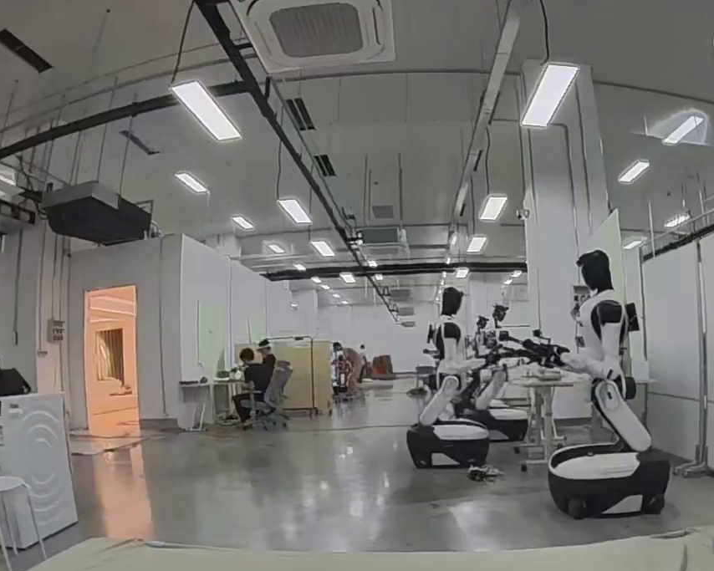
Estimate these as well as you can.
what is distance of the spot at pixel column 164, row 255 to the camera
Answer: The camera sees the spot at pixel column 164, row 255 at a depth of 7.27 m.
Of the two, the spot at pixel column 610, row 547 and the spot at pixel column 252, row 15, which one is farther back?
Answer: Ranking the spot at pixel column 610, row 547 and the spot at pixel column 252, row 15 by depth, the farther comes out as the spot at pixel column 252, row 15.
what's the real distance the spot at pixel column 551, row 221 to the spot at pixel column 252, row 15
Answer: The spot at pixel column 551, row 221 and the spot at pixel column 252, row 15 sit about 4.61 m from each other.
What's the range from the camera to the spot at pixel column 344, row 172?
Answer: Judging by eye, the spot at pixel column 344, row 172 is 9.58 m from the camera.
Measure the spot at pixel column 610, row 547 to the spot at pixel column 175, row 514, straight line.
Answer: In the real scene, the spot at pixel column 610, row 547 and the spot at pixel column 175, row 514 are separated by 2.81 m, point to point.
